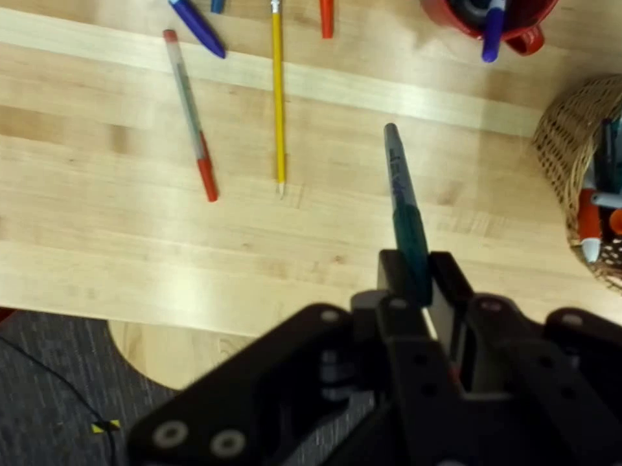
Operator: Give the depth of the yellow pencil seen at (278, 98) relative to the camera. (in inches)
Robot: 16.2 in
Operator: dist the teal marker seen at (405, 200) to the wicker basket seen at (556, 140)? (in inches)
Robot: 10.3 in
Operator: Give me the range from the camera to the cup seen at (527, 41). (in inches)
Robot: 13.5 in
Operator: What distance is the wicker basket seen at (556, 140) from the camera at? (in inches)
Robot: 15.1 in
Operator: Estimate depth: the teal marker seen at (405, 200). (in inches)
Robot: 7.5 in
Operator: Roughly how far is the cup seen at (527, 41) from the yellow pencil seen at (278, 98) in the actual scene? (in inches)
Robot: 7.9 in
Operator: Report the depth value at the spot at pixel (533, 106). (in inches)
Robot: 16.4 in
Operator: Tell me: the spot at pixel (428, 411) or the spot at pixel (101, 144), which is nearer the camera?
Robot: the spot at pixel (428, 411)
